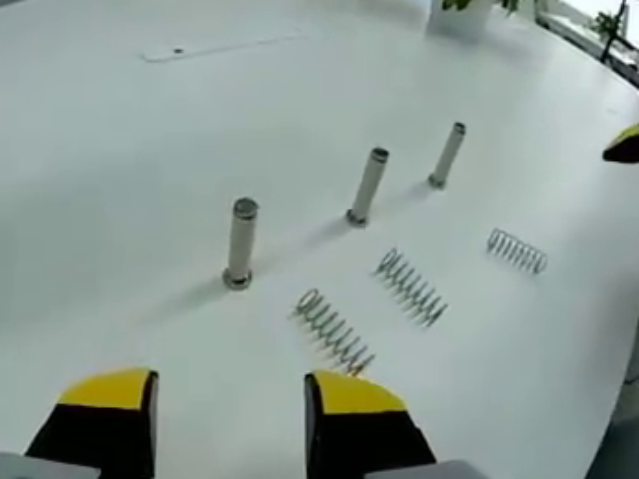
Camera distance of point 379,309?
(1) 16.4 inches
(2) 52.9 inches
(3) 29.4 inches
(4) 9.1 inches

4

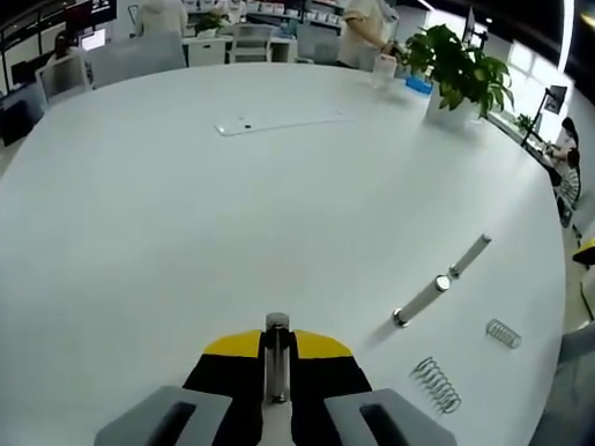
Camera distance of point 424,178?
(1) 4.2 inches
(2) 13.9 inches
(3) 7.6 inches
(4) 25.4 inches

2

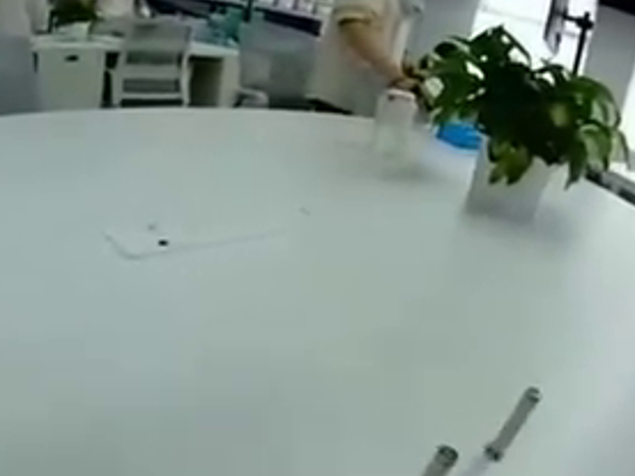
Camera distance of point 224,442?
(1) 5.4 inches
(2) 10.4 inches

2

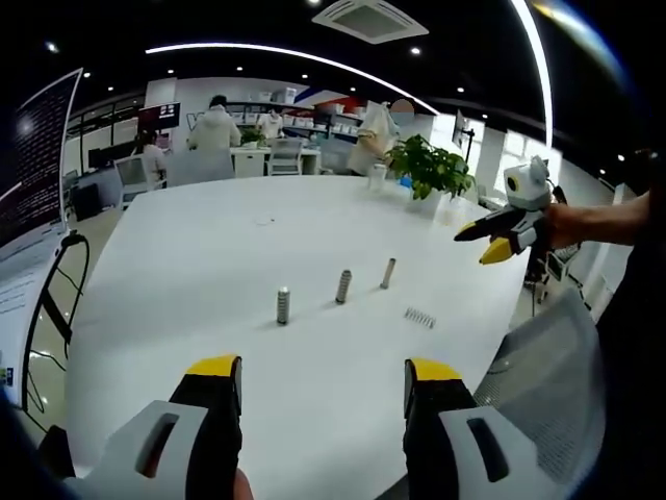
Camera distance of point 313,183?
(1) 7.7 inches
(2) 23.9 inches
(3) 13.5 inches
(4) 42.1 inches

4

